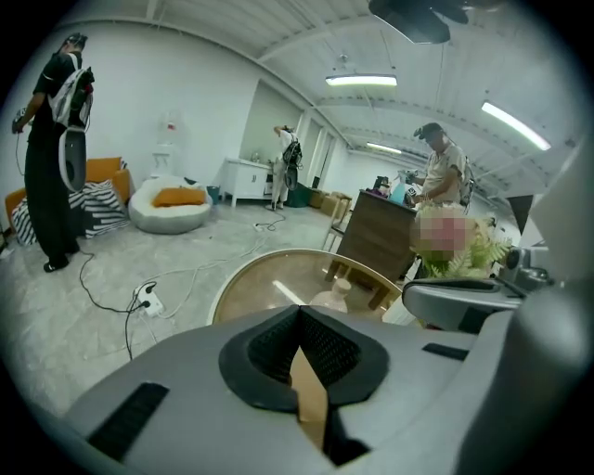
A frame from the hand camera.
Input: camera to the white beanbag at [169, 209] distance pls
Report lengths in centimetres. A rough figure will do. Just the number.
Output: 106
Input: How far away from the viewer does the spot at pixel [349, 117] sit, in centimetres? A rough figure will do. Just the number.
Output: 308
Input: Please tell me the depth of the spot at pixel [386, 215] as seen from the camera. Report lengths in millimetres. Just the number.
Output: 766
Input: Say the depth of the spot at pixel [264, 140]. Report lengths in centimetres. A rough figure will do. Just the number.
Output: 257
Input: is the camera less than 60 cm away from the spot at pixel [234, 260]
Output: no
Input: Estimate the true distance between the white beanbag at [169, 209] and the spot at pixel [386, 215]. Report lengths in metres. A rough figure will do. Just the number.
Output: 1.80
